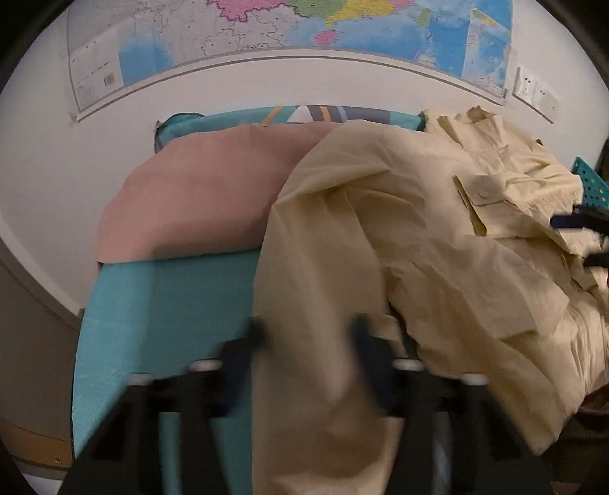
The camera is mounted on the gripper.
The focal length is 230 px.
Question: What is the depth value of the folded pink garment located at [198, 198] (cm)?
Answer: 18.3 cm

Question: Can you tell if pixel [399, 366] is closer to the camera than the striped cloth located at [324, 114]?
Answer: yes

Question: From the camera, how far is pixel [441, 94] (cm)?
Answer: 30.9 cm

